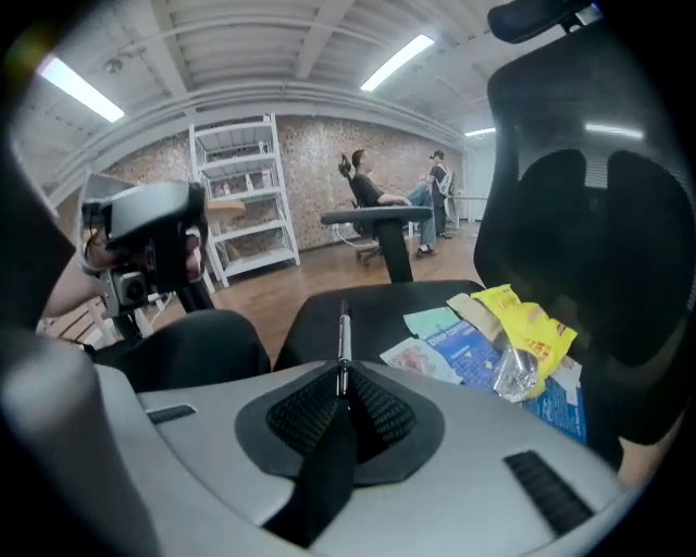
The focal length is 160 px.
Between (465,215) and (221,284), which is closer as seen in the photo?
(221,284)

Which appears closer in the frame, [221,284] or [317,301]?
[317,301]

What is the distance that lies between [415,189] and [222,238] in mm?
2154

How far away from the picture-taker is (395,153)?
283.1cm

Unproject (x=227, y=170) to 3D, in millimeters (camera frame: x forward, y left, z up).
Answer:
(1552, 1441, 1317)

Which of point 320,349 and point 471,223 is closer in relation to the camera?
point 320,349

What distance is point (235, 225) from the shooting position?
2.04 metres

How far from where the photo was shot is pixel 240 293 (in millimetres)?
1488

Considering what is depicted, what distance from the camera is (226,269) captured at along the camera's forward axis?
1.80m

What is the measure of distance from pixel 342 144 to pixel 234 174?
1796mm

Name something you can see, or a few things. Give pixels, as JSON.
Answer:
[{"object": "pen", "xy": [343, 338]}]

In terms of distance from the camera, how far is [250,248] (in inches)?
87.10

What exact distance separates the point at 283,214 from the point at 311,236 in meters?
0.56

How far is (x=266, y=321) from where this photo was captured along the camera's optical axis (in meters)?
1.03

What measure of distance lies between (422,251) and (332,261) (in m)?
1.09

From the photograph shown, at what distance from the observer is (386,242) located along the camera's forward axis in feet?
1.16

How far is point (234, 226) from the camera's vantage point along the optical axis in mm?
2039

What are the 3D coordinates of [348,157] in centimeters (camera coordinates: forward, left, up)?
(247.6, -6.4, 208.3)
